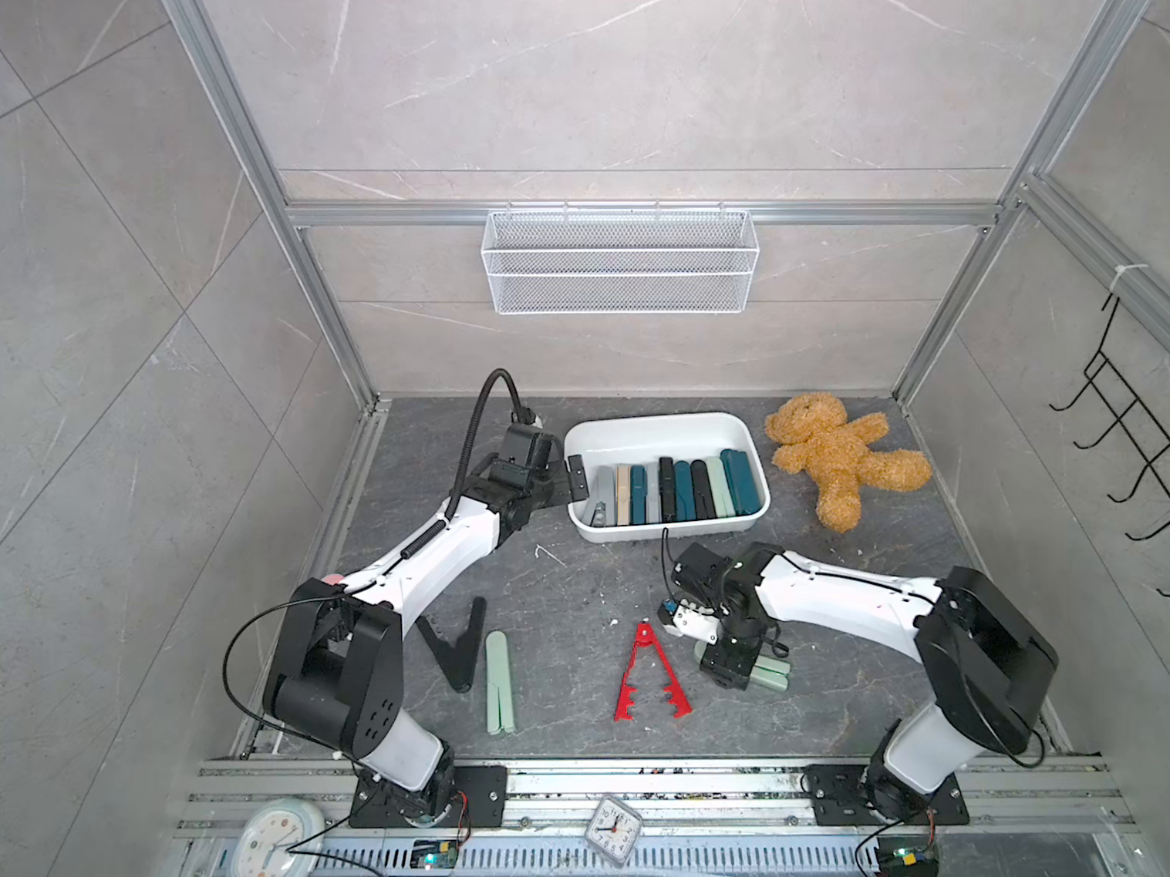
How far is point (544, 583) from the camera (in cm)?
95.4
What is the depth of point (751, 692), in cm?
84.4
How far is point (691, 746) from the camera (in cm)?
79.6
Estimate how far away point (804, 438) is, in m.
1.080
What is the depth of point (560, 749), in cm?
79.2
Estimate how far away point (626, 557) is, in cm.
98.2
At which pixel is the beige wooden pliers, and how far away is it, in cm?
(623, 471), 105.9 cm
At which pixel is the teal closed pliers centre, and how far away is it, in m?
(637, 507), 1.008 m
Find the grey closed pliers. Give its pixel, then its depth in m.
(653, 475), 1.050 m
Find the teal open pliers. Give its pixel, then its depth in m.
(682, 469), 1.067 m
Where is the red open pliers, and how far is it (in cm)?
(645, 636), 87.3 cm
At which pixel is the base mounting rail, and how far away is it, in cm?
(644, 819), 74.2 cm
